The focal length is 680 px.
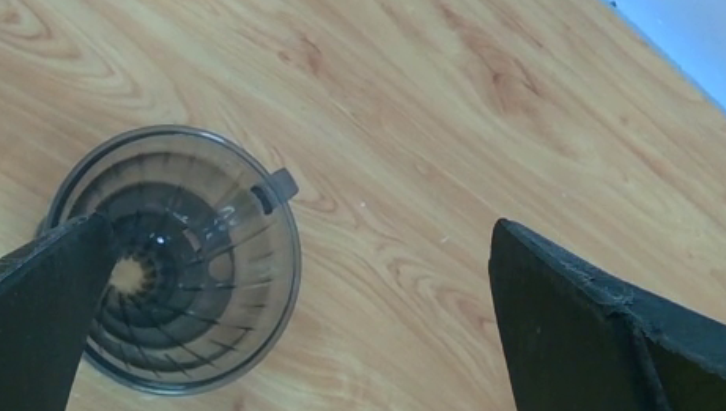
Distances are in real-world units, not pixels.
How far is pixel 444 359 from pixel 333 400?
0.083 meters

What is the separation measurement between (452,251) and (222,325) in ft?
0.651

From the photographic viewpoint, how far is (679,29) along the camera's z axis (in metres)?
0.644

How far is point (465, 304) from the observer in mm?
447

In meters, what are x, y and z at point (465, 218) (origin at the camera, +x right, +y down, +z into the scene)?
(0.067, 0.008, 0.464)

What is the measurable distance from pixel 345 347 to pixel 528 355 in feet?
0.887

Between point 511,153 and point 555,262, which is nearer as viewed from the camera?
point 555,262

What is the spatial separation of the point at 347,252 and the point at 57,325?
0.290m

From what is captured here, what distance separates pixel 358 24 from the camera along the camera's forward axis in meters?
0.450

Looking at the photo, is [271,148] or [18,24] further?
[271,148]

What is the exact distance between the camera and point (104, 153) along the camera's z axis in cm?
25.4

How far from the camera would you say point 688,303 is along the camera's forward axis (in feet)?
1.904

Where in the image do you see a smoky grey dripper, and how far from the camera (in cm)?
(194, 257), 31.9 cm

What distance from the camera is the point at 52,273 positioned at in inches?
4.58

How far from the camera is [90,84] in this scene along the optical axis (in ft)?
1.111

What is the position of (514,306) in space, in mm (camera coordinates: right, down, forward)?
(29, 19, 137)

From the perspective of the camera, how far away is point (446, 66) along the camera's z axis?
48.5 centimetres

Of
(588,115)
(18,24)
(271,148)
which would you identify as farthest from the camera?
(588,115)
